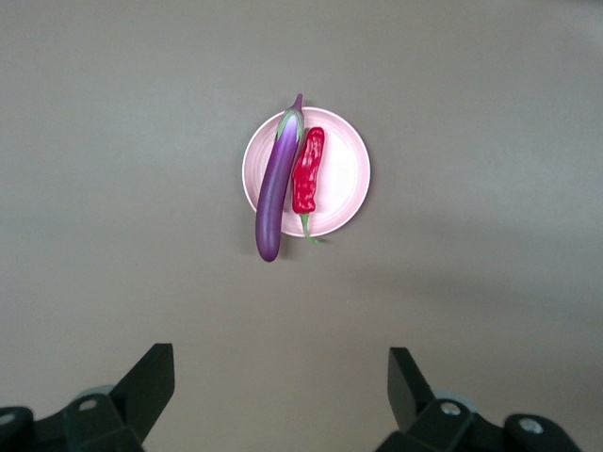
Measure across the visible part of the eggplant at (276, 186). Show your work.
Physical size ≈ 23.9 cm
Endpoints: (261, 256), (296, 98)
Size in the image = √((296 − 261)² + (256 − 98)²) = 162 px
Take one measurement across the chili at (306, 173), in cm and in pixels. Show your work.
Physical size ≈ 15.1 cm
Endpoints: (303, 228), (310, 129)
Size in the image = √((310 − 303)² + (228 − 129)²) = 99 px
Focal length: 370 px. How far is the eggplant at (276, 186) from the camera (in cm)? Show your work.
Depth = focal length × physical size / size in the image = 370 × 23.9 / 162 = 54.6 cm
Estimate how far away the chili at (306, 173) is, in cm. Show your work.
Depth = focal length × physical size / size in the image = 370 × 15.1 / 99 = 56.4 cm
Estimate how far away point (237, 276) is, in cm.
62.3
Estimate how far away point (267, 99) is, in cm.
57.8
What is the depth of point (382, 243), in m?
0.60
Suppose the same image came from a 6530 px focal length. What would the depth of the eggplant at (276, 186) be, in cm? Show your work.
Depth = focal length × physical size / size in the image = 6530 × 23.9 / 162 = 963.4 cm
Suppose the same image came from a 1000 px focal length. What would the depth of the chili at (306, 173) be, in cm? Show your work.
Depth = focal length × physical size / size in the image = 1000 × 15.1 / 99 = 152.5 cm
